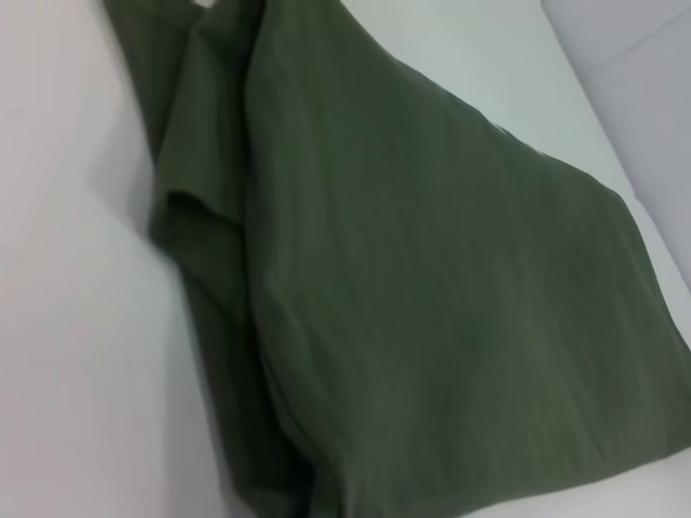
**Question:** Say which is nearer to the lens: the layered olive shirt @ (432,302) or the spot at (55,309).
1: the layered olive shirt @ (432,302) 2: the spot at (55,309)
**Answer:** 2: the spot at (55,309)

**Question:** What's the z-distance of the spot at (111,378) from the camera?
1: 4.0cm 2: 8.4cm 3: 17.2cm
**Answer:** 3: 17.2cm

**Question:** Which lies at the greater depth: the spot at (642,259) or the spot at (151,386)?
1: the spot at (642,259) 2: the spot at (151,386)
**Answer:** 1: the spot at (642,259)

**Question:** Is the spot at (107,132) more in the foreground than the spot at (428,25)?
1: No 2: Yes
**Answer:** 2: Yes

**Question:** What's the z-distance of the spot at (599,159) from the camera?
1: 149.2cm 2: 80.2cm 3: 516.0cm 4: 277.5cm
**Answer:** 2: 80.2cm

